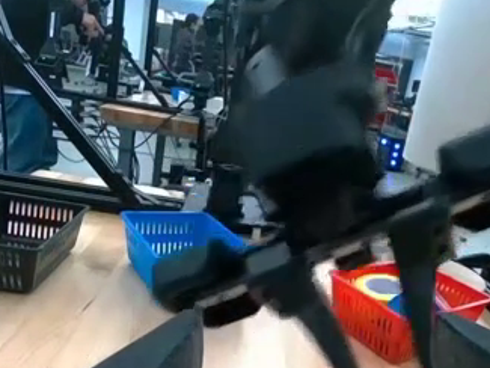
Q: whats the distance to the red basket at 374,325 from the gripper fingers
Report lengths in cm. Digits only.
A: 37.5
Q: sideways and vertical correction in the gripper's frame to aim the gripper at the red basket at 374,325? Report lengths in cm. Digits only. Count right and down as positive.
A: (8.3, 17.6)
